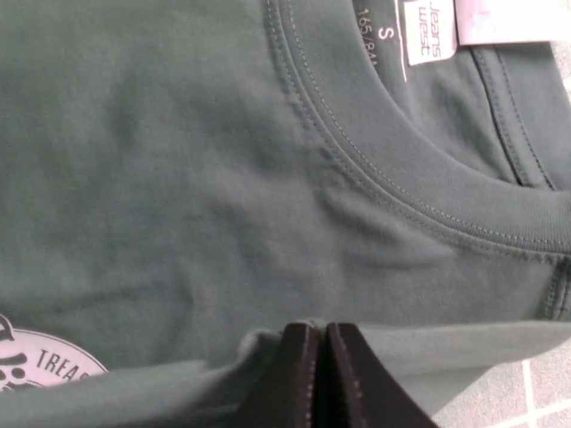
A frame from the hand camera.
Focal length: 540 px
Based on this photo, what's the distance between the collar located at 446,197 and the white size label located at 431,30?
The distance from the collar located at 446,197 to the white size label located at 431,30 is 5.6 centimetres.
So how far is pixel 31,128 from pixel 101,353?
The estimated distance from pixel 101,353 to pixel 31,128 is 7.4 centimetres.
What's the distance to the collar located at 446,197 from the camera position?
The z-distance from the camera to the collar located at 446,197 is 18.7 centimetres.
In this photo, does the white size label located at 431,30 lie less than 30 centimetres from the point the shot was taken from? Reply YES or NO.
YES.
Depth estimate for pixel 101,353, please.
From the lens, pixel 101,353 is about 17.6 centimetres away.
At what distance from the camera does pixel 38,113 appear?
From where the picture was taken, pixel 38,113 is about 16.6 centimetres away.
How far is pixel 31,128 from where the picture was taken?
The range from the camera to pixel 31,128 is 16.6 centimetres.
